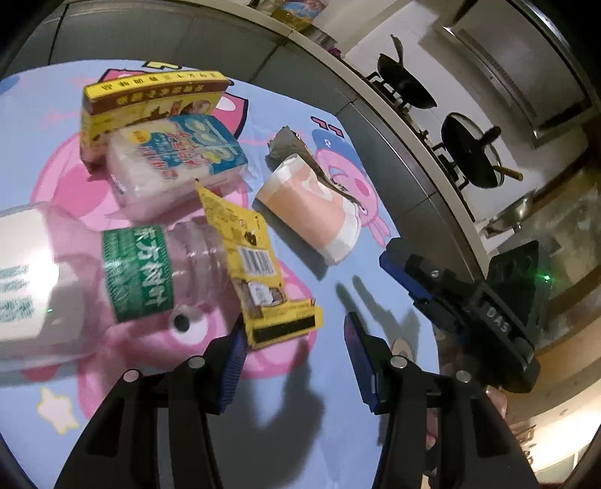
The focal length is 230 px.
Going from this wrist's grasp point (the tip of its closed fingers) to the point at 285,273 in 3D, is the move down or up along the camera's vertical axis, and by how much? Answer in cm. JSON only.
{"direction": "up", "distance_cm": 2.3}

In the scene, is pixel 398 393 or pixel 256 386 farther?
pixel 256 386

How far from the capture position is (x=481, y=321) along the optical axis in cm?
10.1

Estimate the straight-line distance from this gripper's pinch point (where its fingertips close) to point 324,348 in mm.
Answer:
68

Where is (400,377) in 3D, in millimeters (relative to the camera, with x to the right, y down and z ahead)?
(36, 41, 66)

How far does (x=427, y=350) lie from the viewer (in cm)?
30.1

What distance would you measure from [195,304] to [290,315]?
6.2cm

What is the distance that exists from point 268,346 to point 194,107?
7.68 inches

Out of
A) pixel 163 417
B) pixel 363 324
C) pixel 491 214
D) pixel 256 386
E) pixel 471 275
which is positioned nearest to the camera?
pixel 163 417

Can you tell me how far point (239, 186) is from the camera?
0.628 feet

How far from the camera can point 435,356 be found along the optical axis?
1.026 feet

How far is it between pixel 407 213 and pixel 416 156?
18.0cm

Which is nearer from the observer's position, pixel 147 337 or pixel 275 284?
pixel 147 337

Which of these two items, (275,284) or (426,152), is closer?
(275,284)

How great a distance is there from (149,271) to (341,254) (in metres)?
0.139

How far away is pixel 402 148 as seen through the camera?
0.576 meters

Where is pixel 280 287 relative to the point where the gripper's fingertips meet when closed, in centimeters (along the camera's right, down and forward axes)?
(-1.1, -1.3, 3.7)

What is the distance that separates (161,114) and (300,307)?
173mm

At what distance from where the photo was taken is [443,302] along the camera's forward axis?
0.136m

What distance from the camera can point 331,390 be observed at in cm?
16.7

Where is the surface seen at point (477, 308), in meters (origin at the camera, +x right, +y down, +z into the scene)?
(0.107, 0.030, 0.103)

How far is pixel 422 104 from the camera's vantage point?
26.27 inches

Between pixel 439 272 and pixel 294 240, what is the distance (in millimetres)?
126

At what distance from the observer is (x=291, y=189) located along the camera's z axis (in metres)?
0.166

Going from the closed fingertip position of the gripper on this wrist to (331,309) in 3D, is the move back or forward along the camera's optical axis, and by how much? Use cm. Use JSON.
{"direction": "forward", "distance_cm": 7.2}

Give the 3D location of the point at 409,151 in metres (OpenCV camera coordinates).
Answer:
(0.332, -0.315, 0.568)

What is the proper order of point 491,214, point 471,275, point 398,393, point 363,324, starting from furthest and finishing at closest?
1. point 491,214
2. point 471,275
3. point 363,324
4. point 398,393
